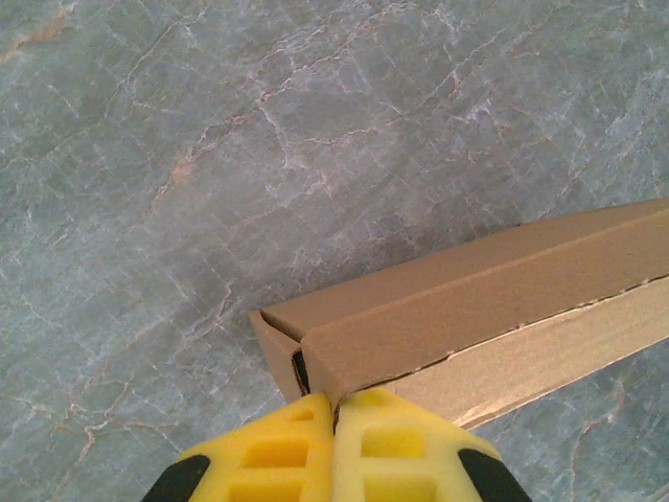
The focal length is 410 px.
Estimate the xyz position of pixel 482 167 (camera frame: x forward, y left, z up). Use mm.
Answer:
(292, -109, 60)

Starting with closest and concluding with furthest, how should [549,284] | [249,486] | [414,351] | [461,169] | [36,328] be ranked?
[249,486] → [414,351] → [549,284] → [36,328] → [461,169]

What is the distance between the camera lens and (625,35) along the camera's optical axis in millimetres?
332

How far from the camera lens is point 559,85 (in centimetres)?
31.3

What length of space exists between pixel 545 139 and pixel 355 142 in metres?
0.151

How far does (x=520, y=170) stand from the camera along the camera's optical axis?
0.300 metres

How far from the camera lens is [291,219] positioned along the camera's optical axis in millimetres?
254

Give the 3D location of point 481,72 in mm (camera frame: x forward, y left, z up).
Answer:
(294, -109, 129)

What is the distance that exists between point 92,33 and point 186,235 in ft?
0.403

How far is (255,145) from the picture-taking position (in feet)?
0.818

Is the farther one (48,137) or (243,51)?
(243,51)

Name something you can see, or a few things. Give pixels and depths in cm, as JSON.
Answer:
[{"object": "box", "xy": [470, 303], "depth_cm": 10.3}]

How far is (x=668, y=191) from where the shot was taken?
13.37 inches

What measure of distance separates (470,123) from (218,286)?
0.205 metres

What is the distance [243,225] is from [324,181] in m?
0.058

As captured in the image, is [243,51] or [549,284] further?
[243,51]

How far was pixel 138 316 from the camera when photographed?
0.229m

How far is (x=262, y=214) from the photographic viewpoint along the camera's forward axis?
0.818ft
